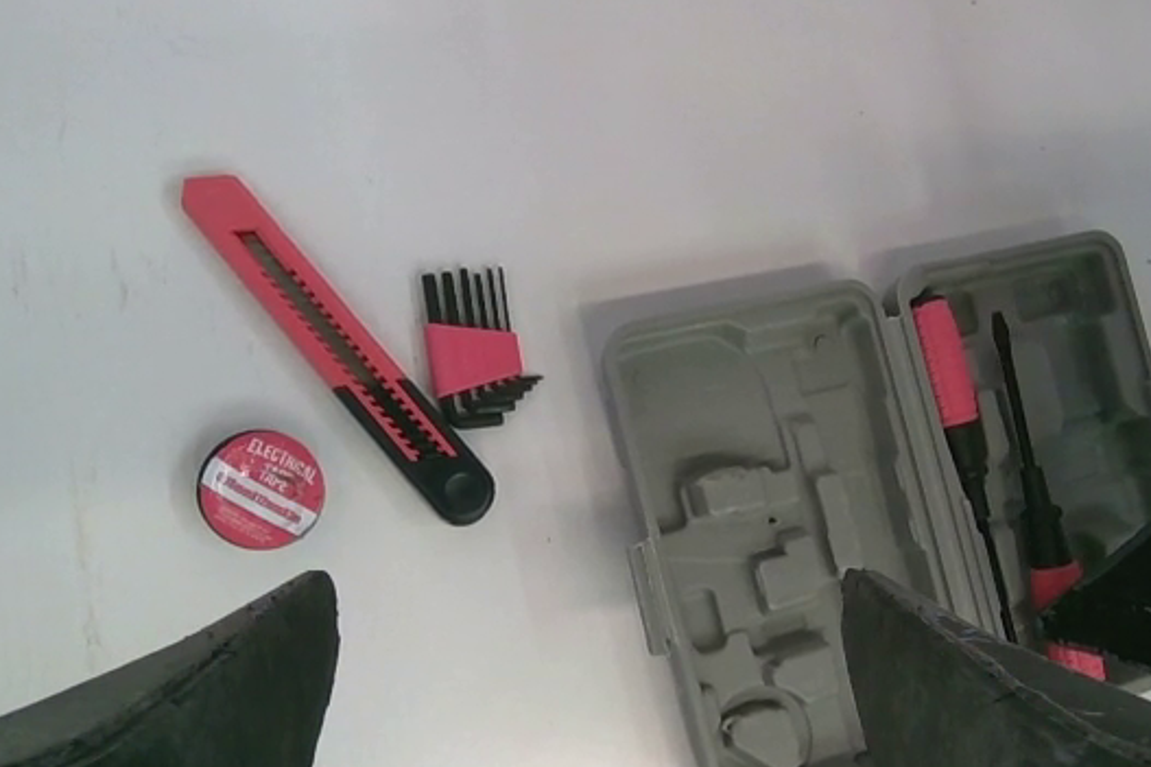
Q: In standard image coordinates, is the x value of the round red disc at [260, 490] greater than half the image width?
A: no
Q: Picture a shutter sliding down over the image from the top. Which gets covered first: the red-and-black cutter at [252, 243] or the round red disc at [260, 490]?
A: the red-and-black cutter
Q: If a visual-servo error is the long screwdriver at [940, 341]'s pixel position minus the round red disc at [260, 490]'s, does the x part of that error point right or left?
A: right
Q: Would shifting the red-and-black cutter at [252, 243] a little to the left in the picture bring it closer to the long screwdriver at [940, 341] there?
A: no
